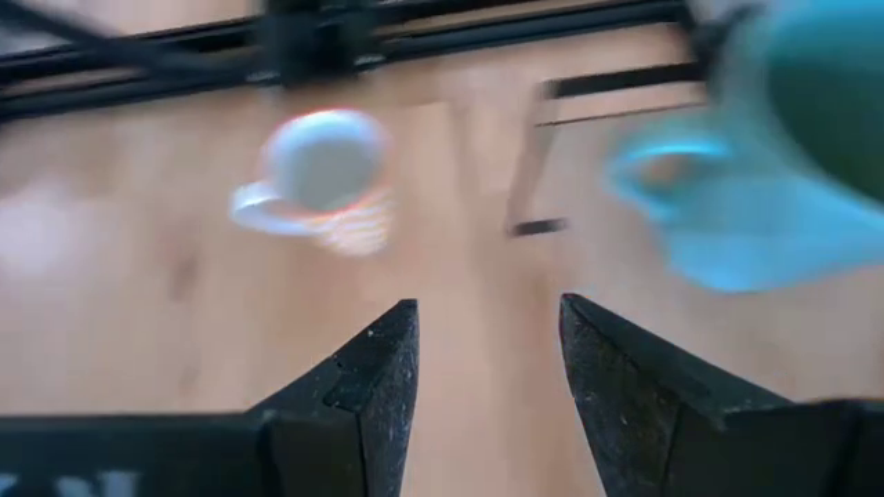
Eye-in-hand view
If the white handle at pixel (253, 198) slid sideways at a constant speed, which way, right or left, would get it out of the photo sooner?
Left.

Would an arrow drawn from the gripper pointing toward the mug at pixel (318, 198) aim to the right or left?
Left.

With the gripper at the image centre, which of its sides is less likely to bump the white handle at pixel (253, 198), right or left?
Right.

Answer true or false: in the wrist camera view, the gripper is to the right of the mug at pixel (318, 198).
True.

